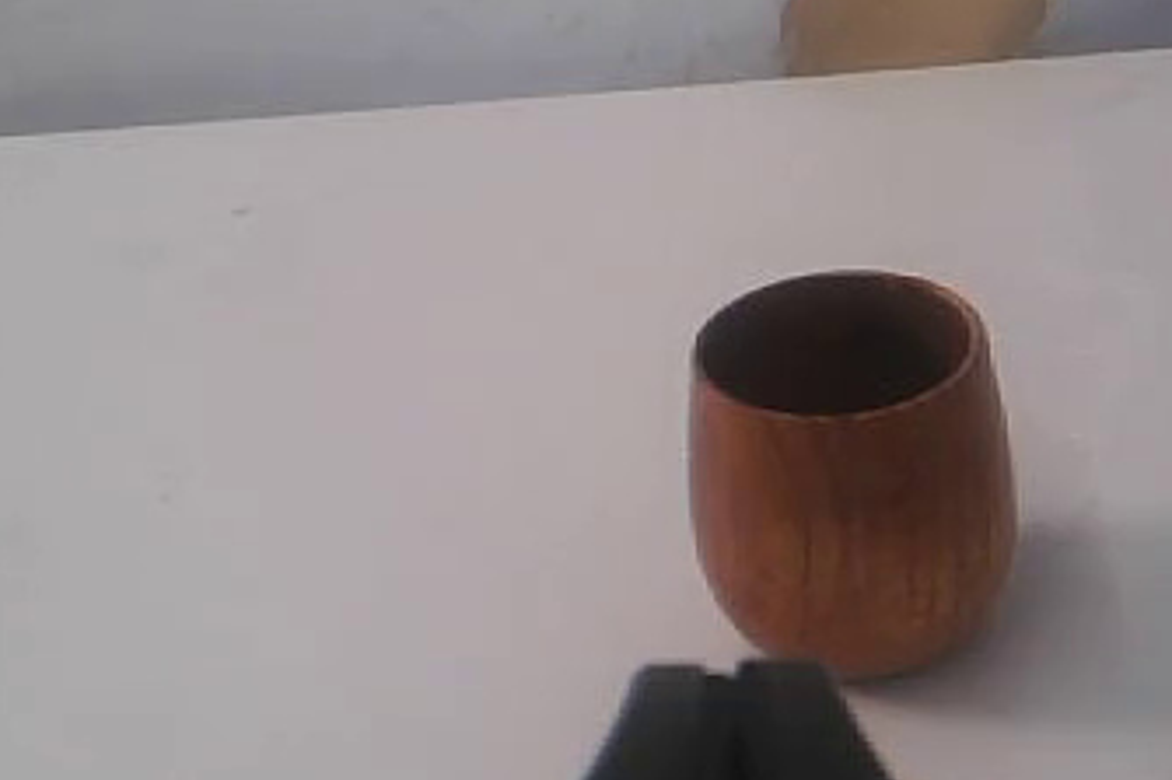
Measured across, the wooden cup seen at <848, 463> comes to 2.8in.
